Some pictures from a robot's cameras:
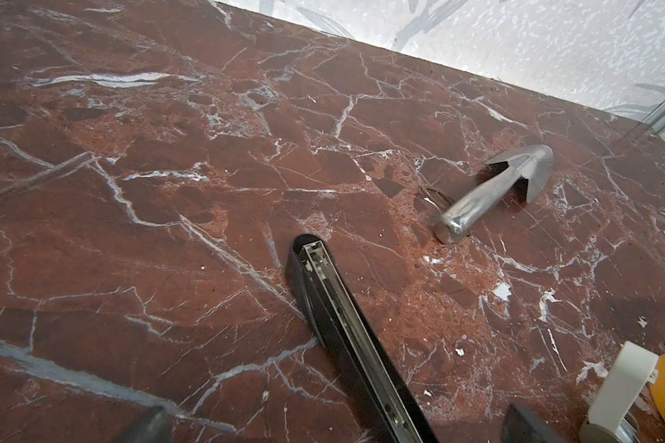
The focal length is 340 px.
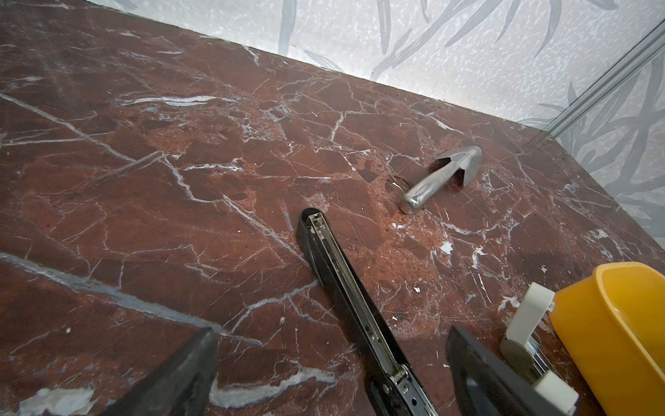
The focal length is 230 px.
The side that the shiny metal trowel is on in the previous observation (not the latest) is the right.
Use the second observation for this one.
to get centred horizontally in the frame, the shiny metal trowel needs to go left.
